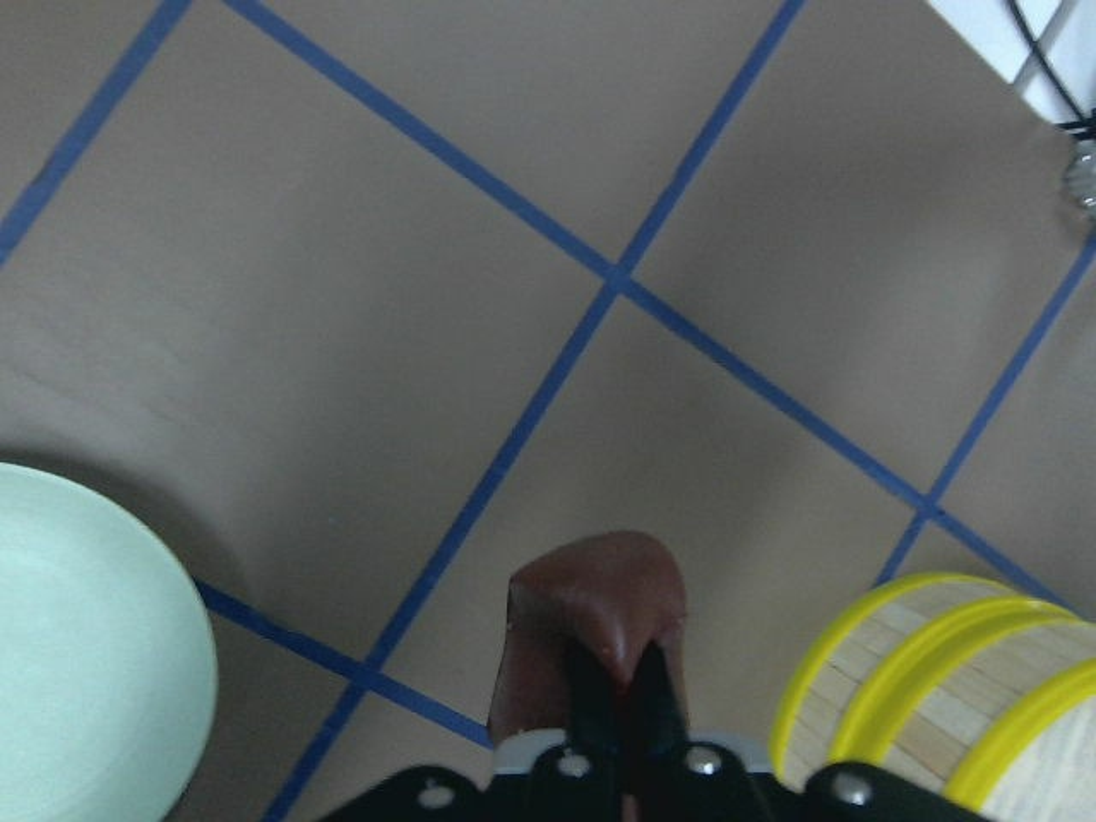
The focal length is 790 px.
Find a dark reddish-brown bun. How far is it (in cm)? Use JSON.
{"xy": [589, 620], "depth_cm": 14.5}
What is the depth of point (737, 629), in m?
0.465
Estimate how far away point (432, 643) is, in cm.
41.1
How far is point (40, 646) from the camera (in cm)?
35.6
